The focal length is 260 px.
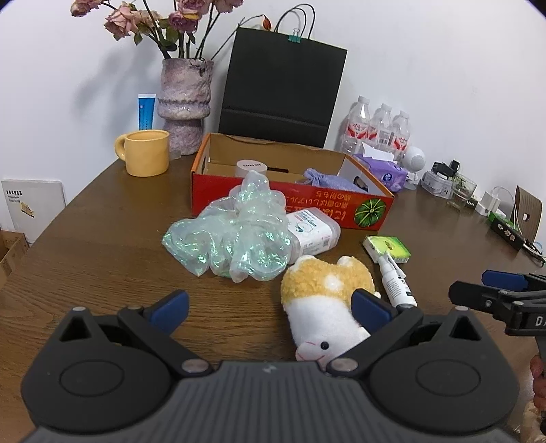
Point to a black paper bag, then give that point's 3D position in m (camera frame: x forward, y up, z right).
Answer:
(283, 85), at (0.498, 0.316, 0.029)

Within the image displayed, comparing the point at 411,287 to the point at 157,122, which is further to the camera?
the point at 157,122

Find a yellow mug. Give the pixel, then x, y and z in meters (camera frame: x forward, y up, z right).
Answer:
(147, 153), at (0.430, 0.143, -0.234)

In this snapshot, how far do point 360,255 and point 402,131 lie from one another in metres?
0.50

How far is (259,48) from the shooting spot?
45.1 cm

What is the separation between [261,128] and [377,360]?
21.98 inches

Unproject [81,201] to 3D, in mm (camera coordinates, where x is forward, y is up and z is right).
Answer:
(347, 47, -323)

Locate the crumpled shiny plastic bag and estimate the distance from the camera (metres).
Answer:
[229,242], 0.245 metres

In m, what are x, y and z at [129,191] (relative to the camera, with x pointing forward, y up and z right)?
(0.401, 0.067, -0.251)

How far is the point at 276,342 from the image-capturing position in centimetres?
22.2

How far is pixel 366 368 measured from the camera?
0.190 feet

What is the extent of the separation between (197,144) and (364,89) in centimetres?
49.0

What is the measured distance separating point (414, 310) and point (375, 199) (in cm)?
33.3

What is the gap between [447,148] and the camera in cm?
72.0

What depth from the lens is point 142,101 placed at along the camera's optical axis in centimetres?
50.3

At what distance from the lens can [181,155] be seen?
0.58m

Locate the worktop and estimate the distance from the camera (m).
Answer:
[96,245], 0.276 m

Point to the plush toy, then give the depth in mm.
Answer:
(324, 293), 215 mm

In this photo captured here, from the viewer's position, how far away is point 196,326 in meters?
0.22

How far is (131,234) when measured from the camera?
0.31 meters

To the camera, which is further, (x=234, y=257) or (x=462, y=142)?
(x=462, y=142)

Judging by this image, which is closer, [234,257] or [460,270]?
[234,257]
